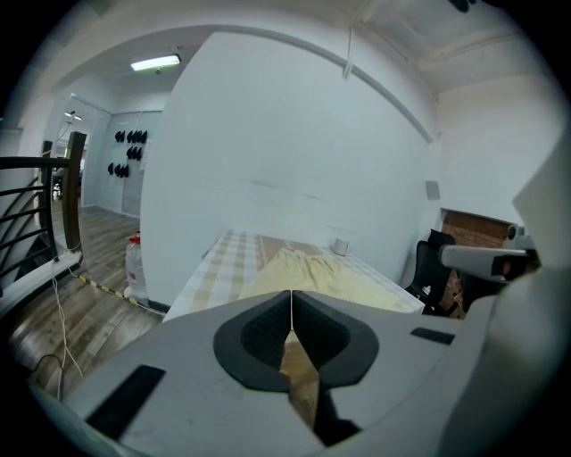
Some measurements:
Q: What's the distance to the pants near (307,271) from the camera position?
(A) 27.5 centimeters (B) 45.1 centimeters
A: B
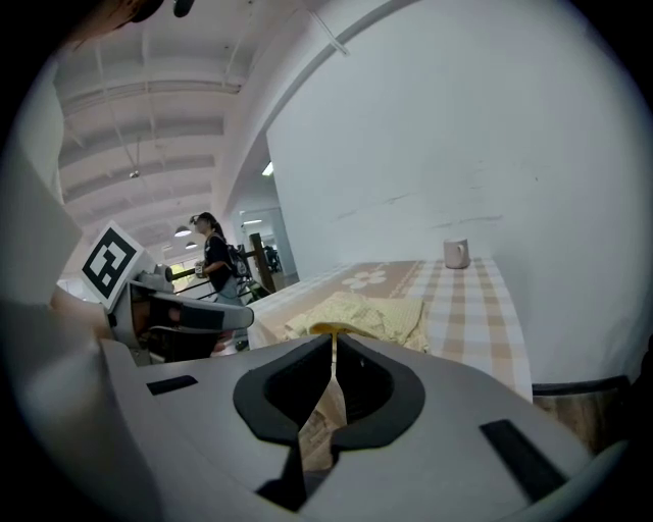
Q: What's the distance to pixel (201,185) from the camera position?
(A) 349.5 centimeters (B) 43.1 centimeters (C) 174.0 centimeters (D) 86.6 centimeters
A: A
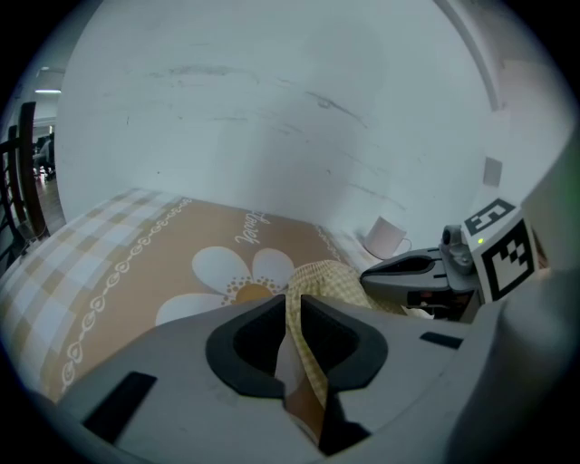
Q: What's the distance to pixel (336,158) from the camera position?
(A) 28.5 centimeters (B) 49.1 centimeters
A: A
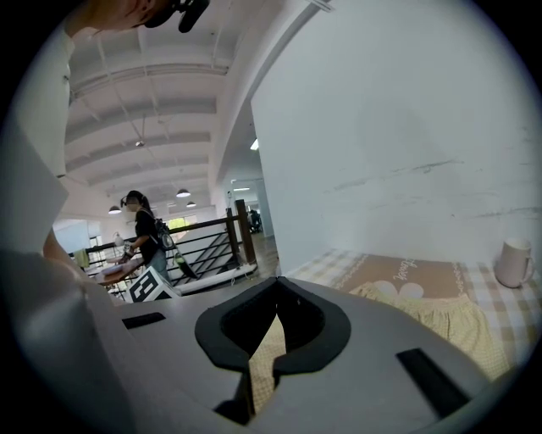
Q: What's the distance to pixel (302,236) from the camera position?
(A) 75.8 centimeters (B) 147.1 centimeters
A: A
